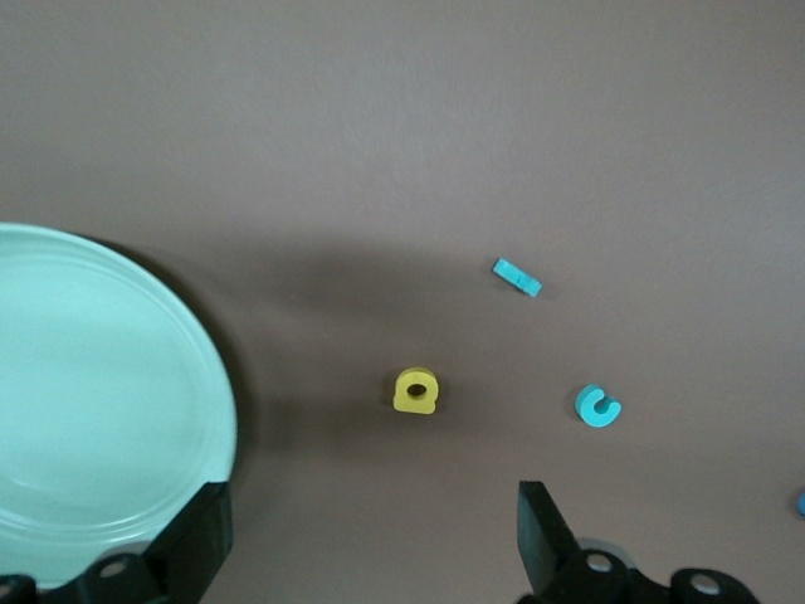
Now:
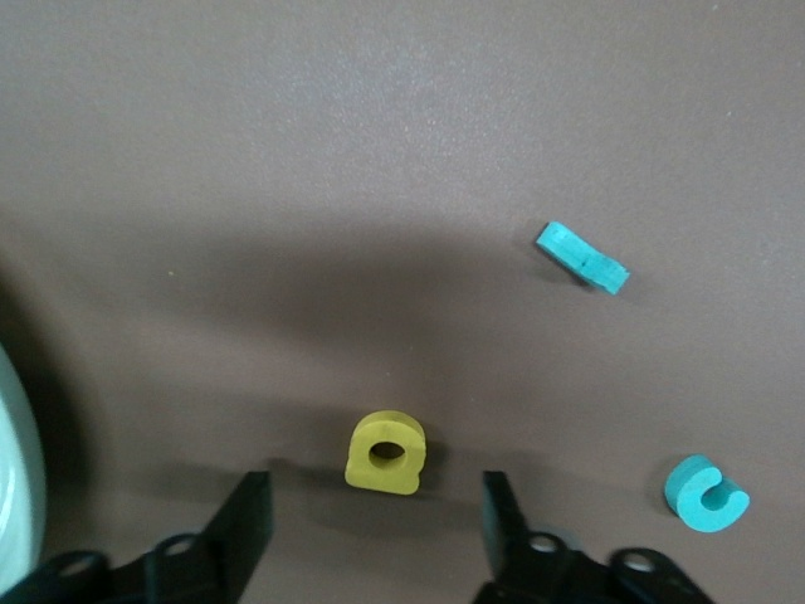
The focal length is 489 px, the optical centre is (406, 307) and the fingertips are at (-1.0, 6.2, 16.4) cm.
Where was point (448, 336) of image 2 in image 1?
[447, 322]
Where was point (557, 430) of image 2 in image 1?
[511, 374]
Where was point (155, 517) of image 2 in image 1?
[288, 432]
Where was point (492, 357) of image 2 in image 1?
[472, 334]
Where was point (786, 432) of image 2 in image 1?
[639, 366]
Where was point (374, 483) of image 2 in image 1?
[410, 408]
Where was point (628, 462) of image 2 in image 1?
[553, 390]
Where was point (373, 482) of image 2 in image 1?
[409, 408]
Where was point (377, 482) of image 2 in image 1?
[412, 407]
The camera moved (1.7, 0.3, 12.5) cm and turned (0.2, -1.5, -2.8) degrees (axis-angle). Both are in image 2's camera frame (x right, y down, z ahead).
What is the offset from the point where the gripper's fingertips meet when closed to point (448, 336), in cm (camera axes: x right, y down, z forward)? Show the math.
Match in image 1: (447, 322)
Lens distortion: small
With the camera's turn undone = (447, 322) rotated by (-0.2, 1.5, 2.8) degrees = (459, 326)
Disparity in x = 459 - 448 = 11 px
Pixels from centre = 459 - 406 = 53 px
Depth = (focal length · move right - pixels from centre · move ahead) / disparity = (489 · 1.7 - 53 · 12.5) / 11 = (831.3 - 662.5) / 11 = 168.8 / 11 = 15.3 cm
Right of the camera = (x - centre x) · depth / focal length = (448 - 406) · 15.3 / 489 = 1.3 cm
Down from the camera = (y - centre y) · depth / focal length = (336 - 307) · 15.3 / 489 = 0.9 cm
From the fingertips = (right, down, depth) - fingertips = (1.3, 0.9, 15.3) - (-1.0, 6.2, 16.4) = (2.3, -5.3, -1.1) cm
Between the fingers? no
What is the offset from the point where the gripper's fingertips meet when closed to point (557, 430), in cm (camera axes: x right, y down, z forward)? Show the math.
Match in image 1: (511, 374)
Lens distortion: small
With the camera's turn undone = (511, 374) rotated by (-0.2, 1.5, 2.8) degrees = (521, 382)
Disparity in y = 382 - 430 = -48 px
Pixels from centre = 382 - 307 = 75 px
Depth = (focal length · move down - pixels from centre · move ahead) / disparity = (489 · 0.3 - 75 · 12.5) / (-48) = (146.7 - 937.5) / (-48) = -790.8 / (-48) = 16.5 cm
Right of the camera = (x - centre x) · depth / focal length = (557 - 406) · 16.5 / 489 = 5.1 cm
Down from the camera = (y - centre y) · depth / focal length = (430 - 307) · 16.5 / 489 = 4.2 cm
From the fingertips = (right, down, depth) - fingertips = (5.1, 4.2, 16.5) - (-1.0, 6.2, 16.4) = (6.1, -2.0, 0.1) cm
Between the fingers? no
